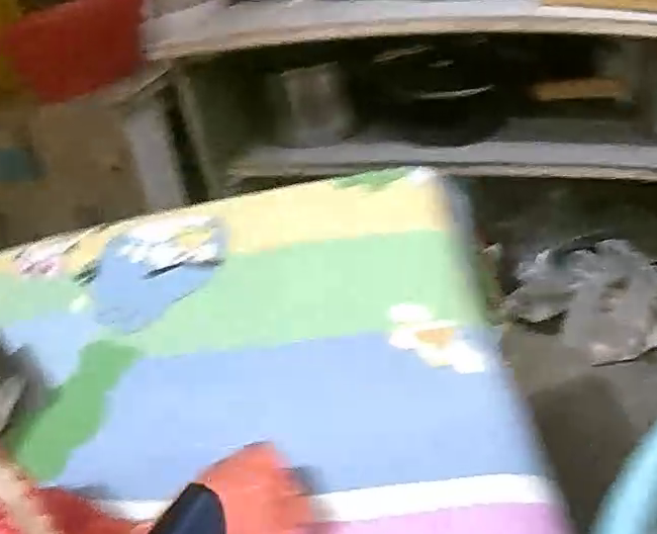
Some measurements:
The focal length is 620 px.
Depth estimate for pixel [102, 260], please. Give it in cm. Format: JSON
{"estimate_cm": 44.1}

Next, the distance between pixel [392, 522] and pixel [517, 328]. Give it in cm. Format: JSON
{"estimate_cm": 83.3}

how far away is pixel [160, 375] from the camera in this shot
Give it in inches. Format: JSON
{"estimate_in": 13.1}

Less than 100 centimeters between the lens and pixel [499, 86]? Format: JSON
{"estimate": true}

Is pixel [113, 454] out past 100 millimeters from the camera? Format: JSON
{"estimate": true}

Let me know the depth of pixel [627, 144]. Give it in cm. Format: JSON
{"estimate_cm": 73.4}

